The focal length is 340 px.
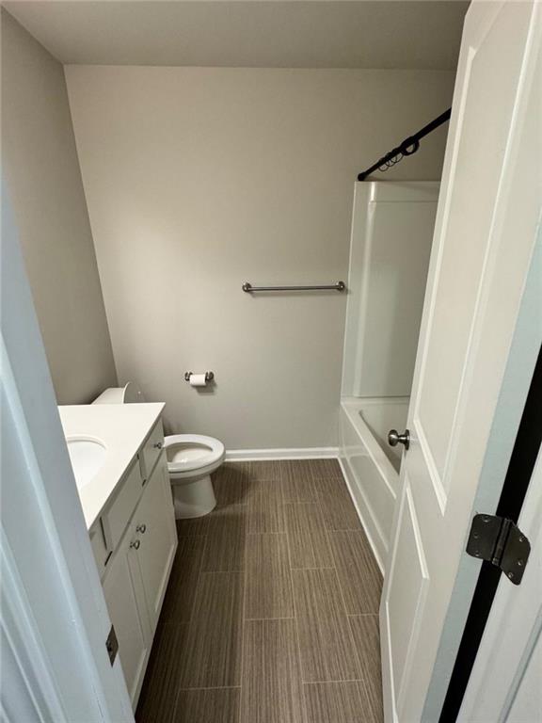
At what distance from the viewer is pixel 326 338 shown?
90.4 inches

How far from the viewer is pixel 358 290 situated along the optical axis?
2.19 metres

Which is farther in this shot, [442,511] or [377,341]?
[377,341]

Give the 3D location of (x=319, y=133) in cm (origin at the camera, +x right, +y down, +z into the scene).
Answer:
(27, -127, 190)

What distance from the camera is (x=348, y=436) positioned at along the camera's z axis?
228 cm

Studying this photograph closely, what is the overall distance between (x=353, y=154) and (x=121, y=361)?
1897 mm

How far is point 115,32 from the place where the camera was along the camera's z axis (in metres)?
1.47

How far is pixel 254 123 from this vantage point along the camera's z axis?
6.16 feet

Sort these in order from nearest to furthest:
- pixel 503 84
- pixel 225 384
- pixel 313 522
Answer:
pixel 503 84 < pixel 313 522 < pixel 225 384

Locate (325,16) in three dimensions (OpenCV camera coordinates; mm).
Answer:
(219, -1393, 1386)

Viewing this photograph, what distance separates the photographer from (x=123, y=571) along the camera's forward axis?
1.08 meters

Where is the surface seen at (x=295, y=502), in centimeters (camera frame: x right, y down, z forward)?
(16, 88, 215)

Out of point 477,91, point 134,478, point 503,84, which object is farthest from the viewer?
point 134,478

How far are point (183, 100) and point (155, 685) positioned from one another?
2.64 meters

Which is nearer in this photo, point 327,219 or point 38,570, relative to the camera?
point 38,570

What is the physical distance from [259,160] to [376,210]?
735mm

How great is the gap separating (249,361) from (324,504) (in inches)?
40.3

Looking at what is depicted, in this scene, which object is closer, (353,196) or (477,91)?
(477,91)

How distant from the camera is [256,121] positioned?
73.8 inches

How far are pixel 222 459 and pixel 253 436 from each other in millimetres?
528

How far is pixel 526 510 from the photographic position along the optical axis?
50 cm

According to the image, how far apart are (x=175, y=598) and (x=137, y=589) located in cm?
48

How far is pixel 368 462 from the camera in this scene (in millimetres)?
1872
